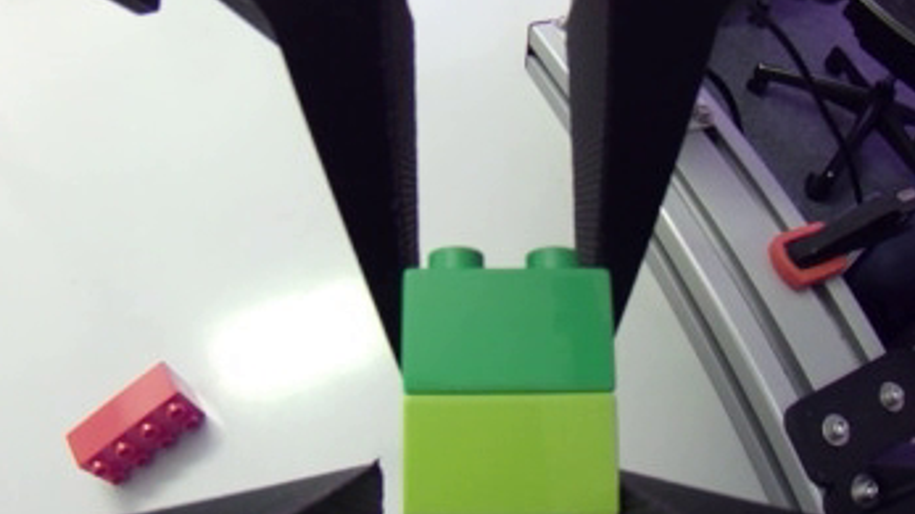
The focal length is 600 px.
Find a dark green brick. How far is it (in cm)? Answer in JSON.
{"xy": [504, 328], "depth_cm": 8.9}
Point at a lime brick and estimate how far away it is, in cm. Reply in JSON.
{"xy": [504, 462], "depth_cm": 8.7}
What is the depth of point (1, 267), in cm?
30.6
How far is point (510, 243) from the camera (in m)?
0.315
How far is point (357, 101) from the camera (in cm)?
8.7
